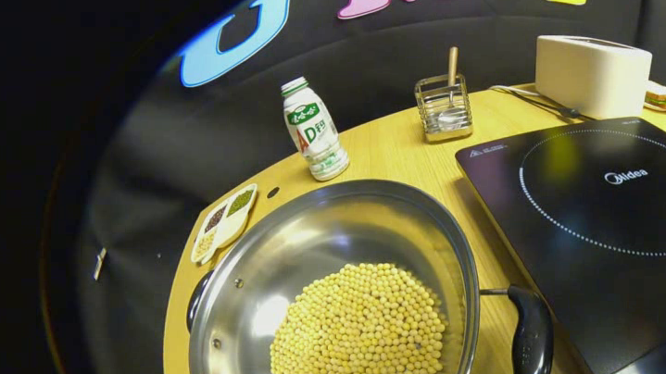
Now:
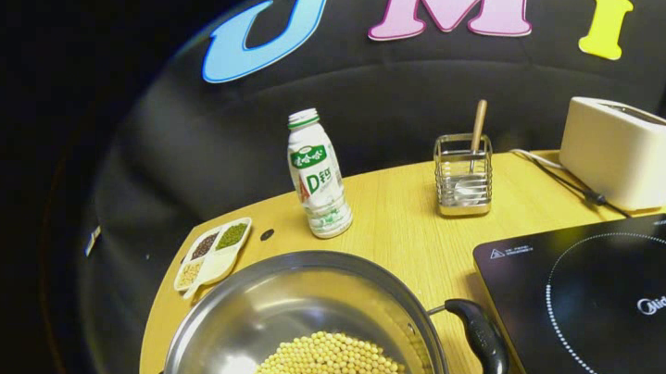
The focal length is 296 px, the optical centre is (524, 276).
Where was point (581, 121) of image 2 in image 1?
[549, 55]
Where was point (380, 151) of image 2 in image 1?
[366, 107]
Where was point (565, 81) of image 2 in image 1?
[534, 26]
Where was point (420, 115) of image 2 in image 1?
[400, 72]
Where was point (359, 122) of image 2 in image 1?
[344, 87]
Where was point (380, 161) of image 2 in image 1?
[368, 115]
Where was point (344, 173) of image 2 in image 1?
[337, 125]
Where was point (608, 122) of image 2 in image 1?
[573, 51]
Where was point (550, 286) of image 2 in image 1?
[523, 169]
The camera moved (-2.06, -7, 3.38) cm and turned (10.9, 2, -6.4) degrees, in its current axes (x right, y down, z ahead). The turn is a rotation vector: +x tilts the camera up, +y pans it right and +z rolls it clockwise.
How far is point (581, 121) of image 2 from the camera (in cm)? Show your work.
Match in image 1: (549, 55)
Lens distortion: too large to triangulate
Estimated depth ≈ 43.4 cm
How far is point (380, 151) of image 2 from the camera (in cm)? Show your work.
Match in image 1: (366, 107)
Lens distortion: too large to triangulate
Estimated depth ≈ 56.2 cm
